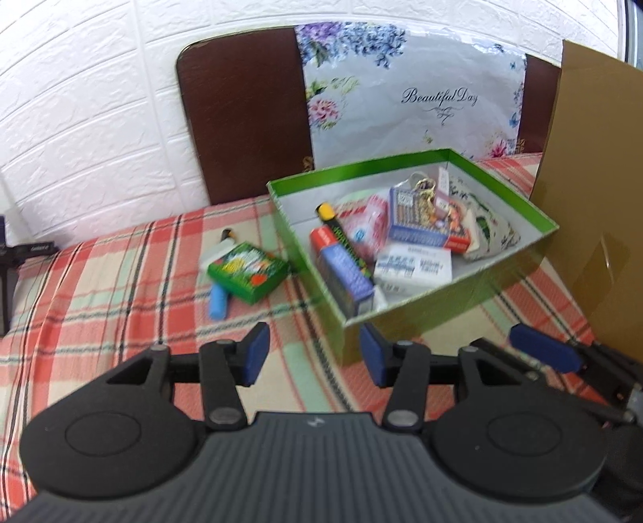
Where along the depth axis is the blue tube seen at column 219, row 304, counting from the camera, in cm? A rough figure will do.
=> Approx. 28 centimeters
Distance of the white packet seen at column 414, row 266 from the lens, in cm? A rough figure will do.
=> Approx. 27 centimeters
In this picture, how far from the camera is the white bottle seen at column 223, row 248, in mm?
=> Approx. 324 millimeters
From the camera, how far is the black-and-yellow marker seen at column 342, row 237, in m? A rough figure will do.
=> Approx. 0.27 meters
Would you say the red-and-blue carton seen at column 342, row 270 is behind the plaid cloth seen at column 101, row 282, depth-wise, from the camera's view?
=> No
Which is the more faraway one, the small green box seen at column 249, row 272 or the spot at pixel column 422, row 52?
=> The spot at pixel column 422, row 52
